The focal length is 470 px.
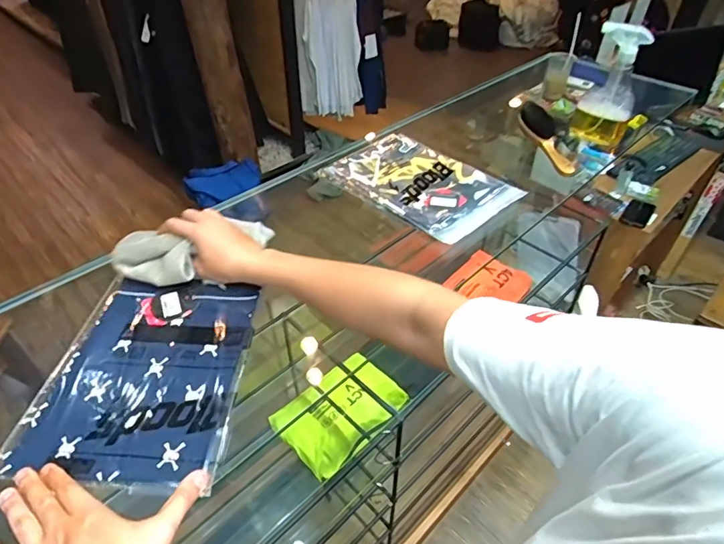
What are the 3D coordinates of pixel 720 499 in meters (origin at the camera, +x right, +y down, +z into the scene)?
(0.164, 0.104, 0.213)

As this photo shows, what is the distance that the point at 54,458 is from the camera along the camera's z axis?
455mm

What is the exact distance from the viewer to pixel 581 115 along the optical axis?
35.83 inches

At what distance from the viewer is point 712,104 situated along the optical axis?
5.804 feet

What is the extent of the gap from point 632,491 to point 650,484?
0.036 feet

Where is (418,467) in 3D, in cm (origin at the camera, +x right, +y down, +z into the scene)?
(15.8, 54.6, 130.6)

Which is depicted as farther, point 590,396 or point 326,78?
point 326,78

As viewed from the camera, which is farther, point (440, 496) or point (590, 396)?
point (440, 496)

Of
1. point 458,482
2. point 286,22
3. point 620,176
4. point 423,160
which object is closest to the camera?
point 423,160

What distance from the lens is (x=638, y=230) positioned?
1.415 meters

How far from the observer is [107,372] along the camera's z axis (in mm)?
529

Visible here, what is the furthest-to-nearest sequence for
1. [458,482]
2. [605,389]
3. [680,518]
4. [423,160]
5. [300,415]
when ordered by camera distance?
[458,482], [300,415], [423,160], [605,389], [680,518]

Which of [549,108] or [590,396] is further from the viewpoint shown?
[549,108]

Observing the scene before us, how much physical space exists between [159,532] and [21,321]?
2262 millimetres

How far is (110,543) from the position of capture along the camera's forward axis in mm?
365

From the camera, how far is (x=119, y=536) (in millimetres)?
371

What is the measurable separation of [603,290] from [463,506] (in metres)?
0.908

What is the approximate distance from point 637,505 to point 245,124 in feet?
8.791

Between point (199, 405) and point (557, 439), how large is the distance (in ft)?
1.155

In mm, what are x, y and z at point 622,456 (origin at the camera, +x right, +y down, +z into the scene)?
(145, 102, 259)

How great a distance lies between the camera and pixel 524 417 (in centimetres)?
35.3

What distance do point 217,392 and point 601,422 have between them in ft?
1.236

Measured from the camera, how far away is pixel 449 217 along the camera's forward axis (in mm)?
742
